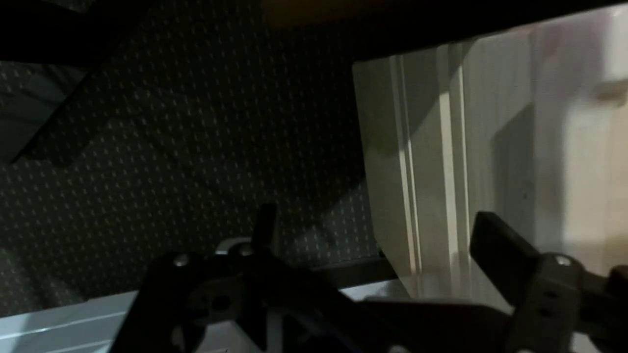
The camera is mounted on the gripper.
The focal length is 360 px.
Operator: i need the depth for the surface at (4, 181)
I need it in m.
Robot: The depth is 0.826 metres.
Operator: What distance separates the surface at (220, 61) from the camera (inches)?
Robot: About 31.7 inches from the camera.
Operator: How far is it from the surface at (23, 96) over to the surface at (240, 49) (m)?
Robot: Roughly 0.454 metres.
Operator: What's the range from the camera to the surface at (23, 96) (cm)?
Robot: 74.3 centimetres or so.
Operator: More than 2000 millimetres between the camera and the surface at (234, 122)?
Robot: No
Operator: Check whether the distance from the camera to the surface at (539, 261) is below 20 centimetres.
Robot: Yes
